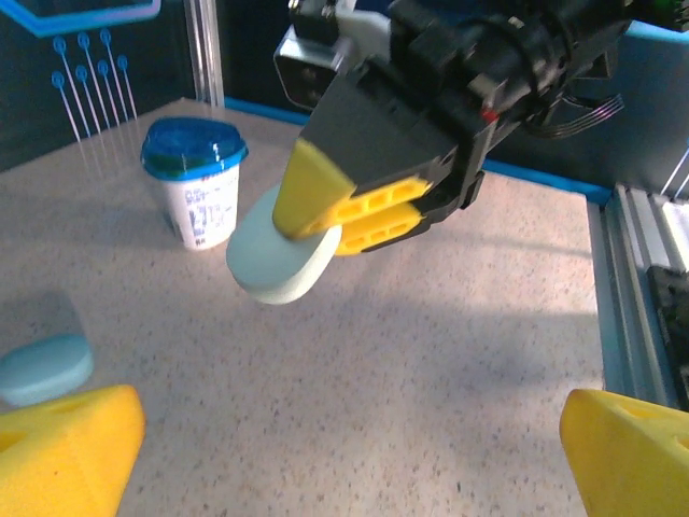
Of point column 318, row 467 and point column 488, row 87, point column 318, row 467 is lower.
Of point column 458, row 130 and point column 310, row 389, point column 310, row 389 is lower.
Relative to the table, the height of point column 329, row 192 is nineteen centimetres.
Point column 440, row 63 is twenty-four centimetres above the table.
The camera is twenty-eight centimetres above the table.
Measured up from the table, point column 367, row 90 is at twenty-two centimetres.
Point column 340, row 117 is twenty-one centimetres above the table.
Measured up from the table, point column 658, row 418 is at twenty-one centimetres.
